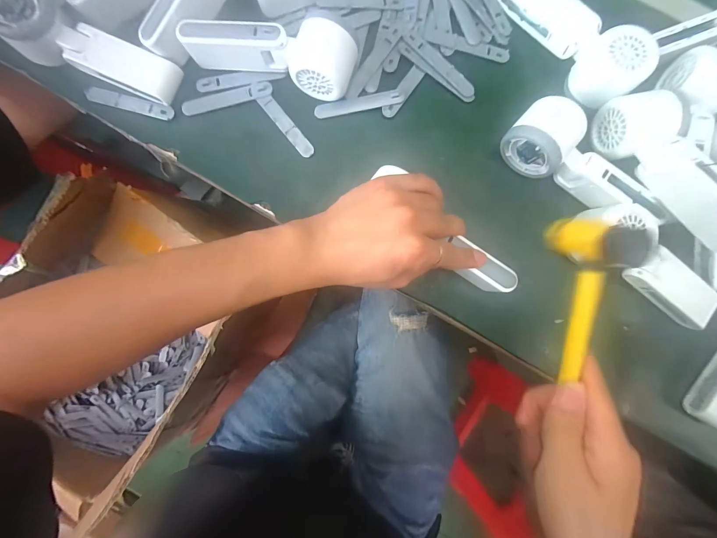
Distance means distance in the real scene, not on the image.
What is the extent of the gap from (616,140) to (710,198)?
0.091 metres

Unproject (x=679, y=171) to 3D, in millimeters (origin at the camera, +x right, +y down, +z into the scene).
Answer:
(279, -85, 275)

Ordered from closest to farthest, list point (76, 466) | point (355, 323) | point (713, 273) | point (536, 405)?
point (536, 405)
point (713, 273)
point (355, 323)
point (76, 466)

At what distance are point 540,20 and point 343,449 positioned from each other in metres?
0.542

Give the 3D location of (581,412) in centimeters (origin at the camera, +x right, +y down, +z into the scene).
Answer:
(15.7, 10.1, 22.2)

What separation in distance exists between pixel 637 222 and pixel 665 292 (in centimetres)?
8.4

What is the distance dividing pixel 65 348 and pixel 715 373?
569mm

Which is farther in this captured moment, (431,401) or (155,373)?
(155,373)

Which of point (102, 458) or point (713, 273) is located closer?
point (713, 273)

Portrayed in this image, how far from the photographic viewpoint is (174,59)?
0.318 metres

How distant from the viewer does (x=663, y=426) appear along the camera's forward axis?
327mm

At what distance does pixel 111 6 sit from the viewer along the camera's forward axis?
1.036ft

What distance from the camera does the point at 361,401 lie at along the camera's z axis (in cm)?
44.3

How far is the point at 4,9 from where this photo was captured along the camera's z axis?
283mm

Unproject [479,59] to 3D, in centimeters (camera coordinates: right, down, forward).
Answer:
(13.0, -22.4, 33.8)

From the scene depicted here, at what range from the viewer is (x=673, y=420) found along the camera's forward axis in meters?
0.330

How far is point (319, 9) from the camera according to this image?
13.15 inches

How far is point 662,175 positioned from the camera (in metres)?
0.287

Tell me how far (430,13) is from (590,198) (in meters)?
0.254

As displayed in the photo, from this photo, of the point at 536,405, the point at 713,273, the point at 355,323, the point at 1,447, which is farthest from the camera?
the point at 355,323

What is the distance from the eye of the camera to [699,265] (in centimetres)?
32.9

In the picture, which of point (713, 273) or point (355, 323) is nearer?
point (713, 273)

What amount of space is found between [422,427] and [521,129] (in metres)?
0.367
